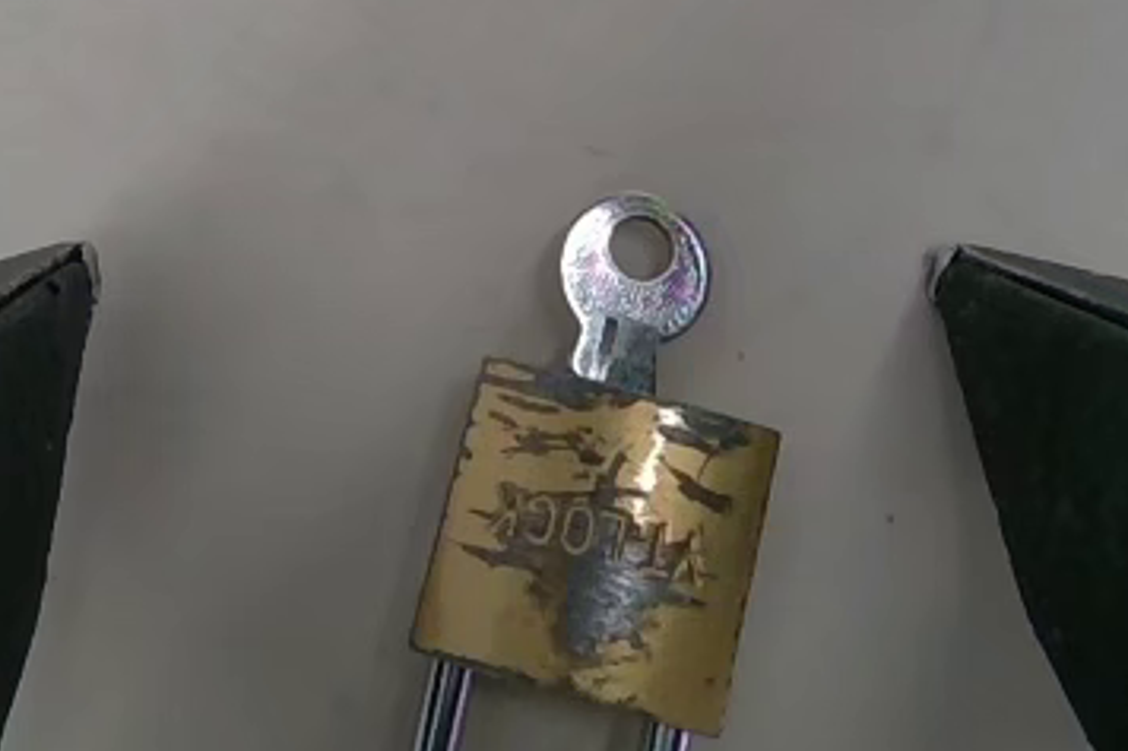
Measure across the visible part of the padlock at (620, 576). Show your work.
Real size ≈ 2.3 cm
Opposite edges: (438, 539), (743, 602)
Apparent size = √((743 − 438)² + (602 − 539)²) = 311 px
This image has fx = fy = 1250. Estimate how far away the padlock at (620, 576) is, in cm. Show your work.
Depth = focal length × real size / apparent size = 1250 × 2.3 / 311 = 9.2 cm
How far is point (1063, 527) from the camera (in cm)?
8.3
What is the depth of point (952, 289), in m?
0.098
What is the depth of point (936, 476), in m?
0.098
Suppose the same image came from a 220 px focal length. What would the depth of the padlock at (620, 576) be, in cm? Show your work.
Depth = focal length × real size / apparent size = 220 × 2.3 / 311 = 1.6 cm
